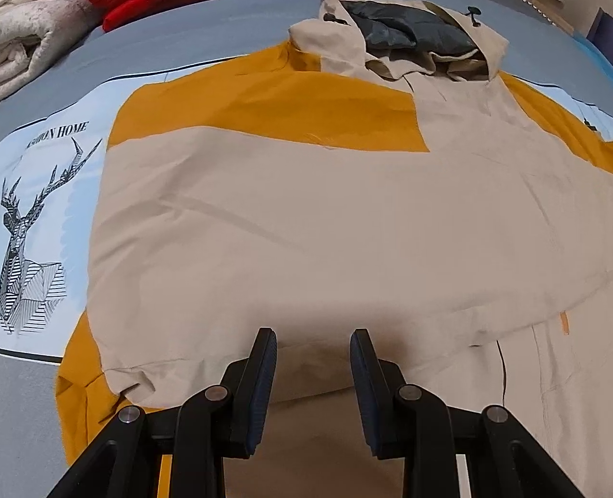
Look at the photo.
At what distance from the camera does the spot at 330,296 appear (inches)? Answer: 6.5 in
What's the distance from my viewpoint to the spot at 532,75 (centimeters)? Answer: 31.9 cm
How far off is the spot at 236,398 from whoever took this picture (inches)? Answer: 3.0 in
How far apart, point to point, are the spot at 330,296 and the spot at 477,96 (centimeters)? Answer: 26.1 cm
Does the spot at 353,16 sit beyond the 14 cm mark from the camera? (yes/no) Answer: yes
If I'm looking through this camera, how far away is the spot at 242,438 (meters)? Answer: 0.064 m
